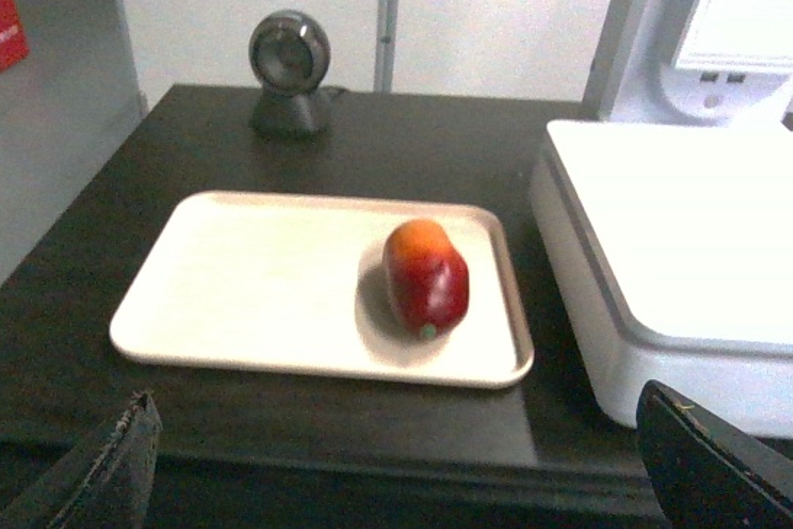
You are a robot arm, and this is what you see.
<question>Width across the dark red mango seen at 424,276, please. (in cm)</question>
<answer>5.9cm</answer>
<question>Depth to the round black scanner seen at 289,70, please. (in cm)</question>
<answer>66.3cm</answer>
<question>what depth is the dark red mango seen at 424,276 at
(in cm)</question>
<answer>40.2cm</answer>
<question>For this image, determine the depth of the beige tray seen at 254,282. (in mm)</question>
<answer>476mm</answer>
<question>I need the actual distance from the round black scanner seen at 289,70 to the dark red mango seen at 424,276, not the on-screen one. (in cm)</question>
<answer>37.3cm</answer>
